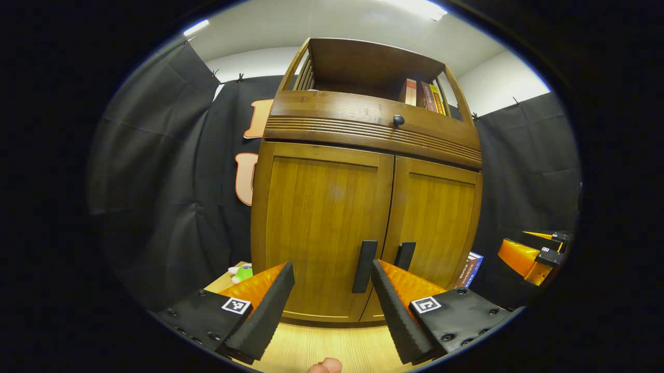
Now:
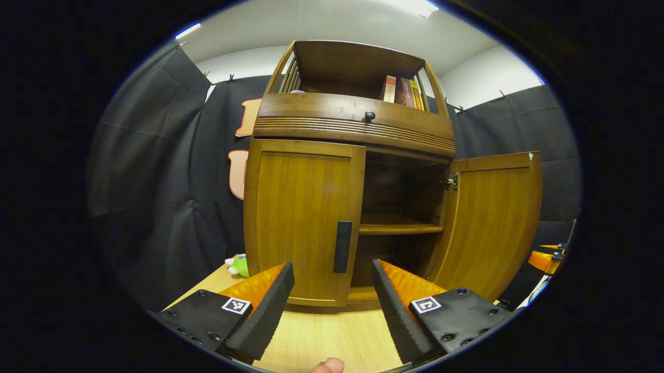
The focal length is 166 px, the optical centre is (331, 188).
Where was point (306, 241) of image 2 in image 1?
[322, 260]
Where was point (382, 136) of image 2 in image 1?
[409, 144]
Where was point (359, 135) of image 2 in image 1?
[385, 142]
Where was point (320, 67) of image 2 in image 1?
[335, 67]
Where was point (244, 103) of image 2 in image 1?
[253, 104]
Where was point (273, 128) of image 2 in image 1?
[288, 129]
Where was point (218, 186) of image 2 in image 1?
[223, 190]
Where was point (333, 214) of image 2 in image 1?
[355, 232]
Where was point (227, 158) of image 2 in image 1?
[234, 161]
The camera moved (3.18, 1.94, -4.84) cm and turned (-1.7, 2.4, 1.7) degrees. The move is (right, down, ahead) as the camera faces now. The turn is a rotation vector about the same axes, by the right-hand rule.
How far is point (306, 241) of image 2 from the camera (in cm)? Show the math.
Same point in image 1: (322, 260)
Lens distortion: too large to triangulate
Depth ≈ 37.3 cm
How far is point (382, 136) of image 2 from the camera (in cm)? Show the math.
Same point in image 1: (409, 144)
Lens distortion: too large to triangulate
Depth ≈ 37.2 cm
